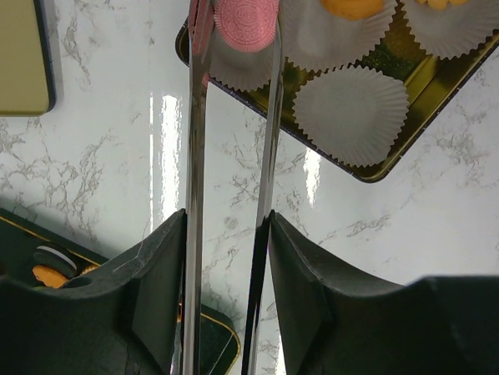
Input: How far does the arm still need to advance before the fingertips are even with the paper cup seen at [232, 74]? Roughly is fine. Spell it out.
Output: twelve centimetres
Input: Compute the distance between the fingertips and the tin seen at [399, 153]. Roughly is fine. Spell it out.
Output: fourteen centimetres
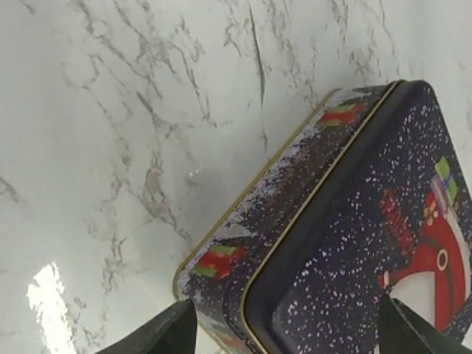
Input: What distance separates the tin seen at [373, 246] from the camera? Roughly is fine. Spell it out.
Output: twenty-four centimetres
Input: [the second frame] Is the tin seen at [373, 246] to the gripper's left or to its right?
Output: right
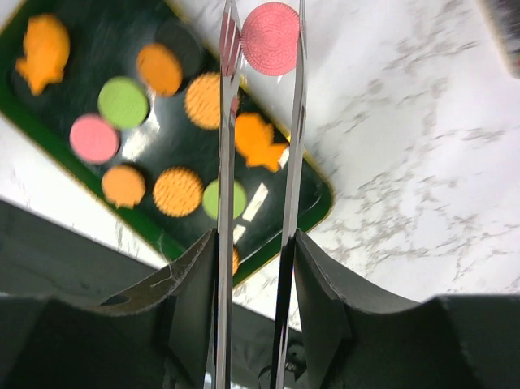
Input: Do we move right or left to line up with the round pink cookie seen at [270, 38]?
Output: right
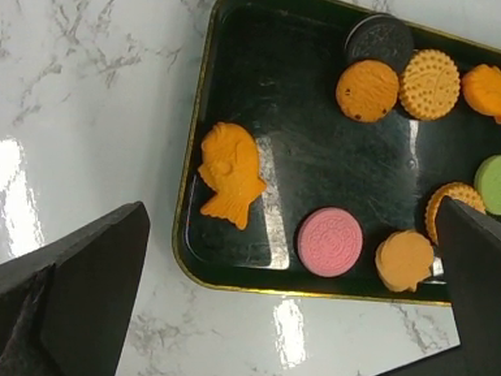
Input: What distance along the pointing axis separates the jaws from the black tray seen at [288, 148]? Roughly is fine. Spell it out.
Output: thirteen centimetres
